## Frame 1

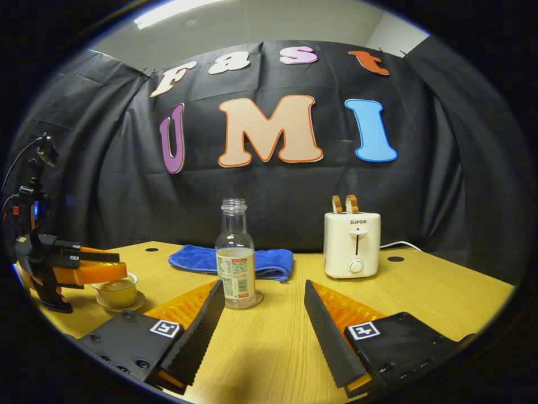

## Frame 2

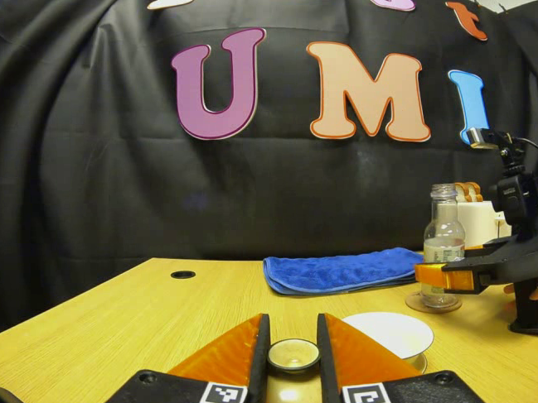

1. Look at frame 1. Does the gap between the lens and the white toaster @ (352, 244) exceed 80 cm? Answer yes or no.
no
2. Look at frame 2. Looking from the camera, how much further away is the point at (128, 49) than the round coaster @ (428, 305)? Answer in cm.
about 31.8 cm
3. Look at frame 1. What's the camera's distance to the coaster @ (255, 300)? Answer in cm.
about 26.9 cm
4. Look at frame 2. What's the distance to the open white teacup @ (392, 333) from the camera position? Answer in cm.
about 16.7 cm
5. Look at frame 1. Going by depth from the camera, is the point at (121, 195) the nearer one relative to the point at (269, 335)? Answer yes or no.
no
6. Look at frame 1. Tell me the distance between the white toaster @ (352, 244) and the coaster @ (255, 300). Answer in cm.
about 23.1 cm
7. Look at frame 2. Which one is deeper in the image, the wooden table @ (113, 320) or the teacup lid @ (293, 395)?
the wooden table
